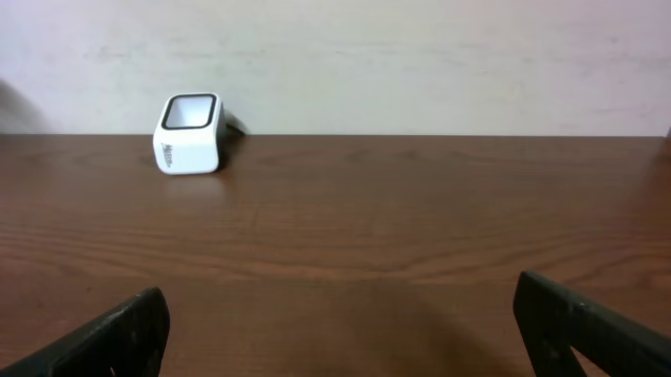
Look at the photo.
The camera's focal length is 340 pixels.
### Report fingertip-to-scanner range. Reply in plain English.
The distance from the fingertips to the scanner is 432 millimeters.

